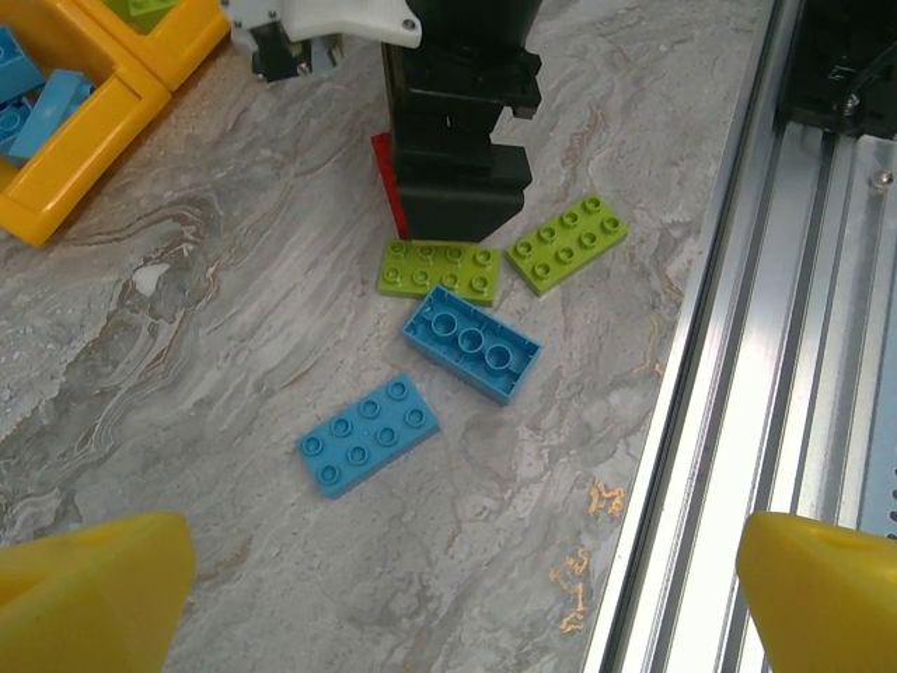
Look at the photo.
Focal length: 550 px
(1) Starting from the current fingertip position, how should the arm move in the gripper frame to reach the blue lego located at <66, 90>? (in cm)
Solution: I can touch the blue lego located at <66, 90> with my fingertips by moving 23.6 cm to the left, 6.5 cm up and 28.4 cm forward.
(2) Along the tool's pointing axis, how far past the tip is the blue studded plastic brick located at <390, 419>? (in cm)
Solution: The axial distance from the jaws to the blue studded plastic brick located at <390, 419> is 15.4 cm.
(3) If you want to line up with the blue studded plastic brick located at <390, 419>, is it a left or a right move?
Solution: Relative to the end effector, the blue studded plastic brick located at <390, 419> falls on the left.
